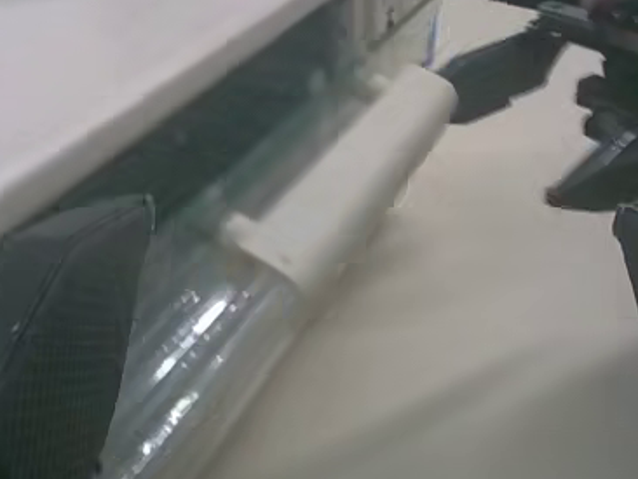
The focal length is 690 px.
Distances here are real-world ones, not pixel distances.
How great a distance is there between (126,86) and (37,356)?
0.425 feet

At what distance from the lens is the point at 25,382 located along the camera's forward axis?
0.06 metres

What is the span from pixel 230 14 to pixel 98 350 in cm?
16.8

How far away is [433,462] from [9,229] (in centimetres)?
20.2

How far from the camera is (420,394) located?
0.31m

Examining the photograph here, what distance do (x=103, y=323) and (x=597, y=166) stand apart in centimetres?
17.2

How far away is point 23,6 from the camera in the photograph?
0.779ft

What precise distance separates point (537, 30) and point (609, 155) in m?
0.10

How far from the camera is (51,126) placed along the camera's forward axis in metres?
0.17

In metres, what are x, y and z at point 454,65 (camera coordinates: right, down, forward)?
(0.062, -0.080, 0.307)

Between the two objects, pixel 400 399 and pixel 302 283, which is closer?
pixel 302 283

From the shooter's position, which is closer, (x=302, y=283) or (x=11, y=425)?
(x=11, y=425)

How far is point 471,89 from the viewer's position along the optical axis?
0.984ft

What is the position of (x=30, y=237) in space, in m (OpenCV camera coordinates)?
(-0.034, 0.000, 0.083)

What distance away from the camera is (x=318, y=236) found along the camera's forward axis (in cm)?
19.7

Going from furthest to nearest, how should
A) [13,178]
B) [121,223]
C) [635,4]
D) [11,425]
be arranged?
[635,4] → [13,178] → [121,223] → [11,425]

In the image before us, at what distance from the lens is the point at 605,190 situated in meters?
0.21

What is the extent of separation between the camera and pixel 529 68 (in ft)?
0.96

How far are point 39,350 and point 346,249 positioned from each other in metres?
0.14

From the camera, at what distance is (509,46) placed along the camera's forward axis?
0.30 meters

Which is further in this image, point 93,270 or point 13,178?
point 13,178

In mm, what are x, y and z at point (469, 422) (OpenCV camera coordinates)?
(65, 78, 300)

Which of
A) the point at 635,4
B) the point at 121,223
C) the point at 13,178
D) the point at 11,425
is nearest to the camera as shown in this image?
the point at 11,425
